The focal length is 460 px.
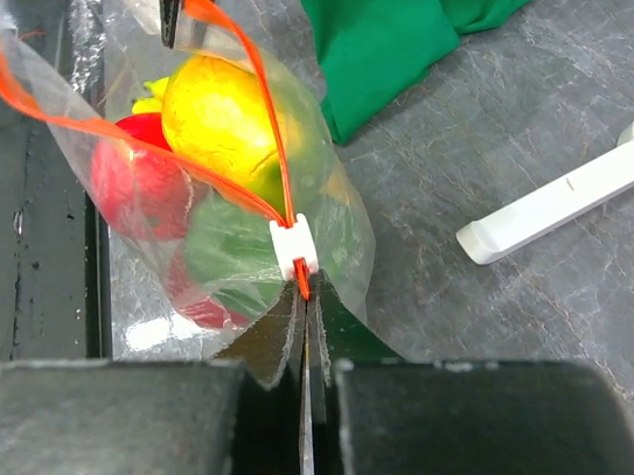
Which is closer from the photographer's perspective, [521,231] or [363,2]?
[521,231]

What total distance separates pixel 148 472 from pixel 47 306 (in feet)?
1.35

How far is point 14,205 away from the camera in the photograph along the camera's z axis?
424 millimetres

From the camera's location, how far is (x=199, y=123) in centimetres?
19.7

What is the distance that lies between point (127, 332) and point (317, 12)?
317 mm

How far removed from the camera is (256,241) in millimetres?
176

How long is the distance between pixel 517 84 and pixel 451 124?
0.07m

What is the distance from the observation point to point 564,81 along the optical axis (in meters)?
0.41

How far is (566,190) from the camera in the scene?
34.0cm

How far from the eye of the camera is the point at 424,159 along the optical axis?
391mm

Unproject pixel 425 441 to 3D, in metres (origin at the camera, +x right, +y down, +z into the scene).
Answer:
(0.007, 0.014, 0.032)

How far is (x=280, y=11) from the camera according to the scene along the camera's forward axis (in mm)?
491

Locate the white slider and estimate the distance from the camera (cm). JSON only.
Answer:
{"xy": [294, 248], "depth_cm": 15.0}

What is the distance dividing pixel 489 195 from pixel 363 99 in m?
0.14

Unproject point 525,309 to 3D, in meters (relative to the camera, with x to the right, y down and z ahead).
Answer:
(0.150, 0.052, 0.330)

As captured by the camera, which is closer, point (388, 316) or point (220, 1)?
point (388, 316)

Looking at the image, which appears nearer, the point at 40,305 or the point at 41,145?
the point at 40,305

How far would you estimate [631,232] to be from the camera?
0.34m
